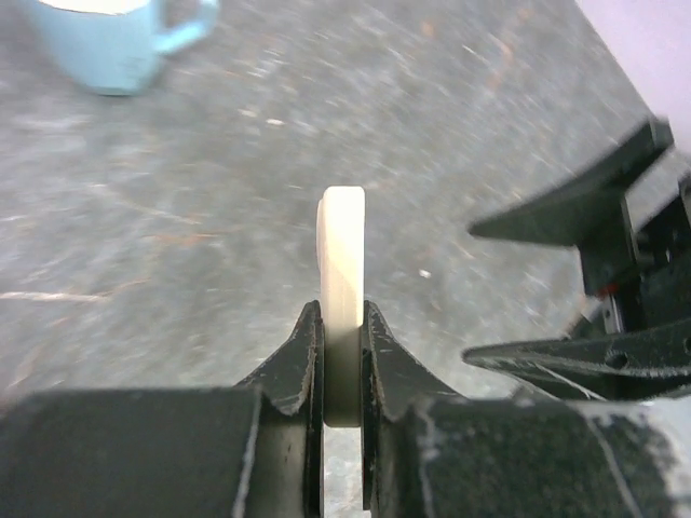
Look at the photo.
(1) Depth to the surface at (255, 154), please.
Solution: 38.4 cm
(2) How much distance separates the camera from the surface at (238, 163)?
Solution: 37.6 cm
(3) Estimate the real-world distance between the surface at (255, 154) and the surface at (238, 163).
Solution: 1.8 cm
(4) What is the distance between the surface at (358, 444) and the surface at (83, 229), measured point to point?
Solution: 34.8 cm
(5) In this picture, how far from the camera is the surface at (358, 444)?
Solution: 4.7 cm
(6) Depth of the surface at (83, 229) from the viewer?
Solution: 32.3 cm
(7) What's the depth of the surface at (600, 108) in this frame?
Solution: 56.6 cm
